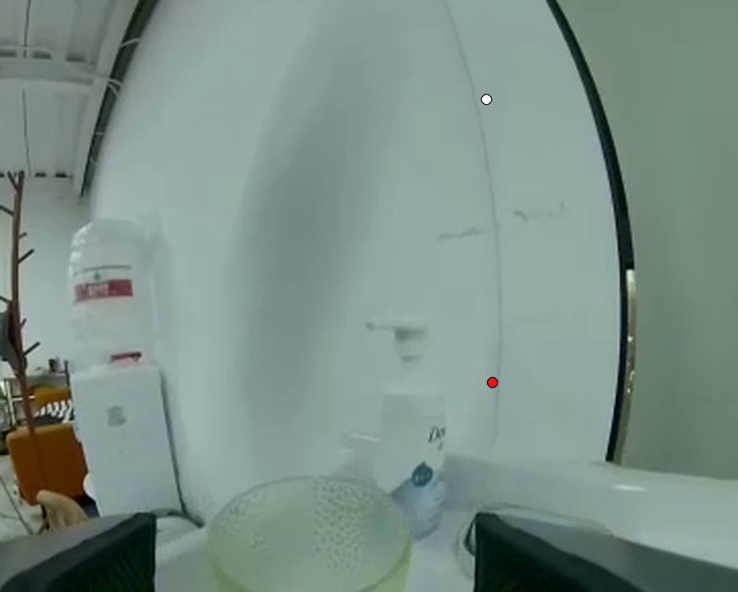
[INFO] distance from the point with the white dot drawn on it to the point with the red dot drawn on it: 25.7 cm
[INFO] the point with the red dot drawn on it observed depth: 26.3 cm
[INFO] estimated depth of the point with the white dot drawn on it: 27.3 cm
